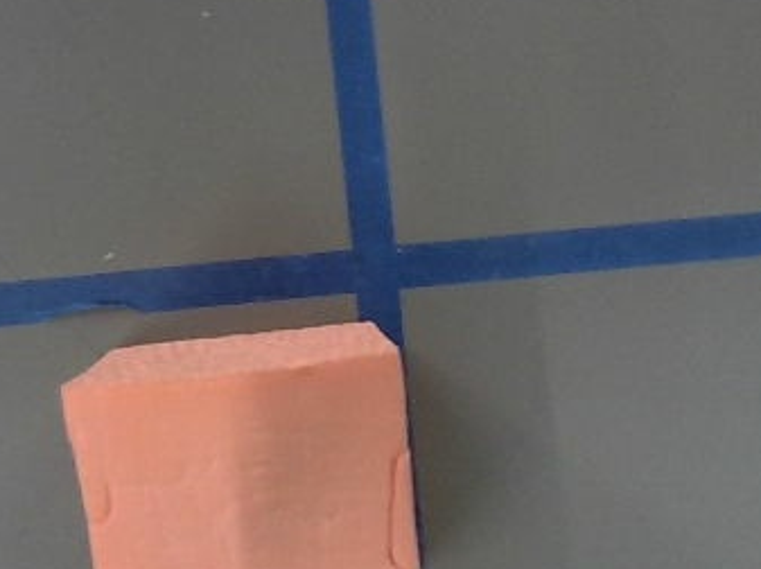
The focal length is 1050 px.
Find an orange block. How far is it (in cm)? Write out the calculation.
Position in the image: (240, 459)
Edges: (90, 542), (411, 506)
Size in the image = √((411 - 90)² + (542 - 506)²) = 323 px
Real size ≈ 5.6 cm
Distance = focal length × real size / size in the image = 1050 × 5.6 / 323 = 18.2 cm
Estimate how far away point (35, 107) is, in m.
0.228
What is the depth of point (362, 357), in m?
0.178
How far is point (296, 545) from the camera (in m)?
0.181
